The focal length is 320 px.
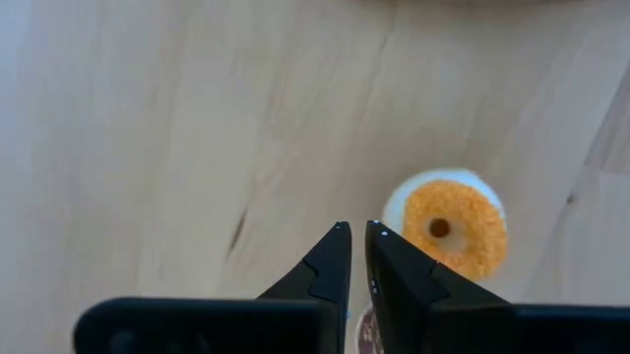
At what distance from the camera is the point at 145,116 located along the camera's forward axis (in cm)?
16.7

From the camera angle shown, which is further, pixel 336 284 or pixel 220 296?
pixel 220 296

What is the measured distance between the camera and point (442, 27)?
0.475 feet

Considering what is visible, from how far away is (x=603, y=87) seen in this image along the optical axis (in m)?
0.14

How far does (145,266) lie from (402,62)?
6.81 inches

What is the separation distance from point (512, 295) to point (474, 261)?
0.168ft

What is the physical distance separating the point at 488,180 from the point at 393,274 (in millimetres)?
105

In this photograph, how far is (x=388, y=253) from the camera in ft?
0.26

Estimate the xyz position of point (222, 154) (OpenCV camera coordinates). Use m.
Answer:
(-0.049, -0.013, 0.164)

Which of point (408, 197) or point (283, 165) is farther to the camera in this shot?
point (283, 165)

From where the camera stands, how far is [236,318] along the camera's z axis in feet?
0.11

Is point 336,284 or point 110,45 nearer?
point 336,284

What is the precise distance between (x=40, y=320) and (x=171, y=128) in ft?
0.47

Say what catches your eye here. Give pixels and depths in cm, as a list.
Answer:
- orange mini donut (445, 225): 12.6 cm

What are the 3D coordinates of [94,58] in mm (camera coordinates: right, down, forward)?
(-119, -65, 167)

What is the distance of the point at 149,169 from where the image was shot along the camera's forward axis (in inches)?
6.69

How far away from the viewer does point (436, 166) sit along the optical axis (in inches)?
5.99

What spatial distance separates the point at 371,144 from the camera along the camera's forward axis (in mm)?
155
